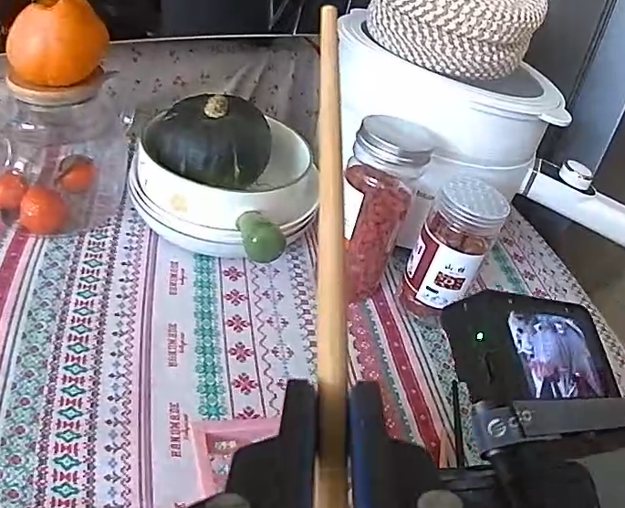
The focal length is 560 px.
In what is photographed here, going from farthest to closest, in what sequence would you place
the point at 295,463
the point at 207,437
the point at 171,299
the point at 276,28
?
the point at 276,28, the point at 171,299, the point at 207,437, the point at 295,463

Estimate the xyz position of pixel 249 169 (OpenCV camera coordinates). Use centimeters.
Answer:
(-5.1, -6.8, 45.1)

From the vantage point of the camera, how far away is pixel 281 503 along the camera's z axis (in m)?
0.08

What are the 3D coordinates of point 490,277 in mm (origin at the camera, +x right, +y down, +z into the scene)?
(179, 23, 547)

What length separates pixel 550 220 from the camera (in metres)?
0.70

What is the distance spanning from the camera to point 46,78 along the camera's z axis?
0.37 meters

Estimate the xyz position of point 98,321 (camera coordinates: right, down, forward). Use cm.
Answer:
(-15.5, 4.8, 38.5)

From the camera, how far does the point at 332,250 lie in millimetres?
157

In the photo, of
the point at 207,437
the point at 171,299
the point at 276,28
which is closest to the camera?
the point at 207,437

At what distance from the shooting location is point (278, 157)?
1.636 feet

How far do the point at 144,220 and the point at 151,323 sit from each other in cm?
10.2

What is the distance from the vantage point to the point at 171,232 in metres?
0.44

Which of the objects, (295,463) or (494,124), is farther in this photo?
(494,124)

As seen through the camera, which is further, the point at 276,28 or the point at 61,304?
the point at 276,28

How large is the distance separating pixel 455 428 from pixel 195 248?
248 mm

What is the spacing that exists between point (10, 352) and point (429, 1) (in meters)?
0.39

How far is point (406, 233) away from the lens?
19.83 inches

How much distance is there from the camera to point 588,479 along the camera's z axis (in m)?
0.17

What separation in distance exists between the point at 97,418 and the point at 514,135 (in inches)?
15.48

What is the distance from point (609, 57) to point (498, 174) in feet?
0.88

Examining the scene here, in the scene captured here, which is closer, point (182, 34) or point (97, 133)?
point (97, 133)

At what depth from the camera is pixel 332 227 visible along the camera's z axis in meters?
0.16

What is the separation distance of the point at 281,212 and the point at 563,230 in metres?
0.44
